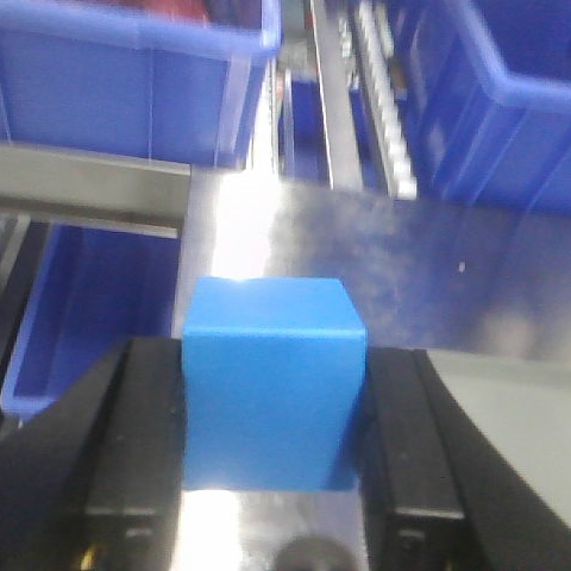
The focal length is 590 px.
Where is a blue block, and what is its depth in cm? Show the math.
Pixel: (275, 350)
Edge pixels: (187, 384), (361, 384)
Apparent span = 361 - 187 = 174 px
True span ~ 3.2 cm
Distance = focal length * true span / apparent span = 590 * 3.2 / 174 = 10.9 cm
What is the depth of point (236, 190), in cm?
56.2
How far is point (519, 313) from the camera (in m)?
0.50
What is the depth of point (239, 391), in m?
0.11
